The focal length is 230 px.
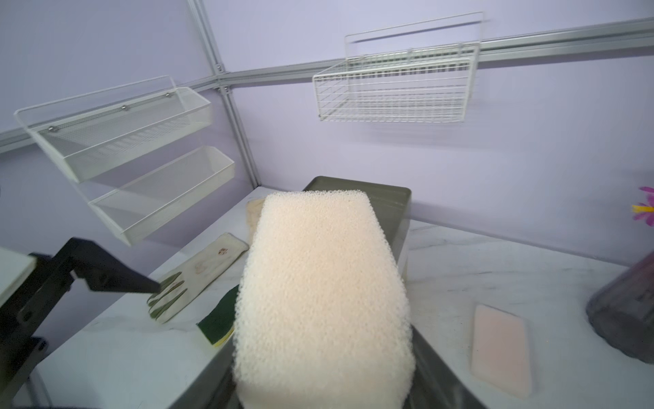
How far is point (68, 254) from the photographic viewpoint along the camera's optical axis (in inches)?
8.36

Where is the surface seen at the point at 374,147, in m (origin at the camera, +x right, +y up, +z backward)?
(0.142, 0.137, -0.638)

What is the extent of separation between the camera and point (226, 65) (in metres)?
0.74

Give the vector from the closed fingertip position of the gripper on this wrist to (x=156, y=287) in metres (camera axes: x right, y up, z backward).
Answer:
(-0.182, -0.038, -0.153)

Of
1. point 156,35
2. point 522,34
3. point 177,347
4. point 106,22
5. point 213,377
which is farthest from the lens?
point 156,35

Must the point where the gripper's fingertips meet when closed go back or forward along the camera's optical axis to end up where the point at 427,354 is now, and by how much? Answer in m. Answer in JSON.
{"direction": "back", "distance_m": 0.024}

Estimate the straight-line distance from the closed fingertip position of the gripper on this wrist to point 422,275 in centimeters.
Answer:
48.5

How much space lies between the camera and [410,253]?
565 millimetres

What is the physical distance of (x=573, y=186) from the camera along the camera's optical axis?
0.46 metres

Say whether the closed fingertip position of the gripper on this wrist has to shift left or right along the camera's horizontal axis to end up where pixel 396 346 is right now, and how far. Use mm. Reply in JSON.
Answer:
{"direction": "right", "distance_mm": 22}

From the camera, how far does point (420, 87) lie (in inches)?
19.42

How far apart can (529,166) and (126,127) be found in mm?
942

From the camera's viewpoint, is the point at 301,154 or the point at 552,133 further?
the point at 301,154

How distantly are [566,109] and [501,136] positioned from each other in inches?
3.81

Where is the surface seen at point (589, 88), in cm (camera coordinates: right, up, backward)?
(44.1, 17.1, -37.7)

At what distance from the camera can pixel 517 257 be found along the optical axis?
50.9 cm

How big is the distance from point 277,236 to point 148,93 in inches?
29.82

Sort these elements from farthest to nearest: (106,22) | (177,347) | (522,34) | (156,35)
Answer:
(156,35) > (106,22) > (177,347) > (522,34)

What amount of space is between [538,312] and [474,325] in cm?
13.1

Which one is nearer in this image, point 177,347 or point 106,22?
point 177,347

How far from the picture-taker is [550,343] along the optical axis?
378 mm

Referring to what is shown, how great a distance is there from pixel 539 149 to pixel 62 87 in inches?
39.57

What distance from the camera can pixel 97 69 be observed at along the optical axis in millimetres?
536

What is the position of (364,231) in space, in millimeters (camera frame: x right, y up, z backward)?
(17, -12, -95)

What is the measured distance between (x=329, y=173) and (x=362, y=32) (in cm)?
38.2

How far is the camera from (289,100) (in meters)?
0.70
